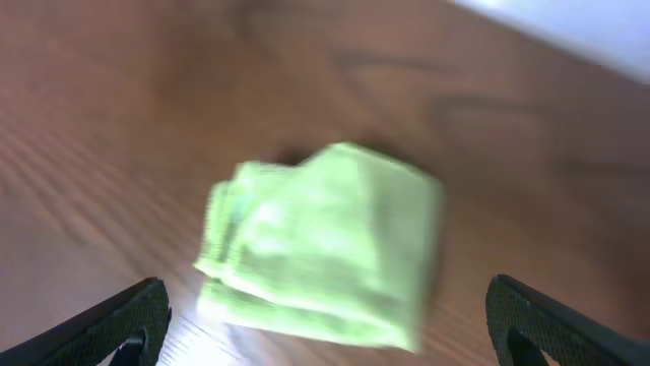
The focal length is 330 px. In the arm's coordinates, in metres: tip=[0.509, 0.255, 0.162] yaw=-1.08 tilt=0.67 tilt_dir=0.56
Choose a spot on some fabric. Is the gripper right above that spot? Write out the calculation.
Fabric: at (315, 262)
Going straight down, the gripper lands at: (333, 281)
Error right in the image ≈ -0.011 m
Error up in the image ≈ 0.011 m
Image right, in the arm's axes = (cos(yaw), sin(yaw)) = (cos(-1.08), sin(-1.08)) = (0.471, -0.882)
Image up, in the arm's axes = (-sin(yaw), cos(yaw)) = (0.882, 0.471)
Move = error right * image right + error up * image up = -0.011 * (0.471, -0.882) + 0.011 * (0.882, 0.471) = (0.005, 0.015) m
Goal = tip + move = (0.509, 0.255) + (0.005, 0.015) = (0.514, 0.270) m
Distance to move = sqrt(0.005^2 + 0.015^2) = 0.016 m
Lined up (within 0.02 m)? 0.016 < 0.02, so yes
